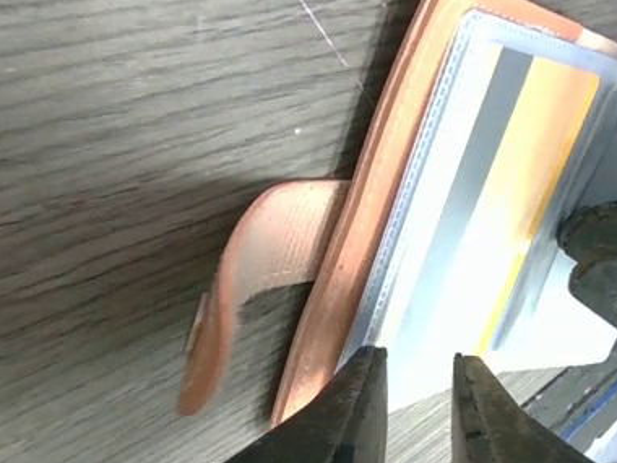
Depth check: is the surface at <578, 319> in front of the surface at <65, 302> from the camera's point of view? No
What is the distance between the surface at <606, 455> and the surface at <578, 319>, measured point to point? 26.7 cm
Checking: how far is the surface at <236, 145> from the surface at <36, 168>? 3.0 cm
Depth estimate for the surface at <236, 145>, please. 11.4 cm
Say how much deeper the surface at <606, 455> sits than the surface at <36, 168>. 34.1 cm
